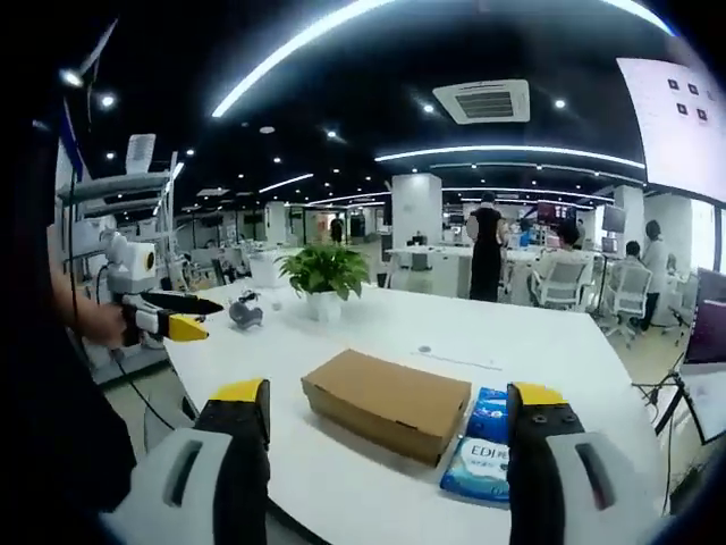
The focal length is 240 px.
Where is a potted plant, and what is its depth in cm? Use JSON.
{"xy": [323, 271], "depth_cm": 89.8}
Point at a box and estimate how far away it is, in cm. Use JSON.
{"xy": [406, 409], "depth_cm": 34.8}
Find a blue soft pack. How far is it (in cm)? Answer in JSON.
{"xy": [488, 462], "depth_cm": 24.5}
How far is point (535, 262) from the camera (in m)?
2.652
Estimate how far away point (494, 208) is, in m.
2.614
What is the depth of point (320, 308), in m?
0.943
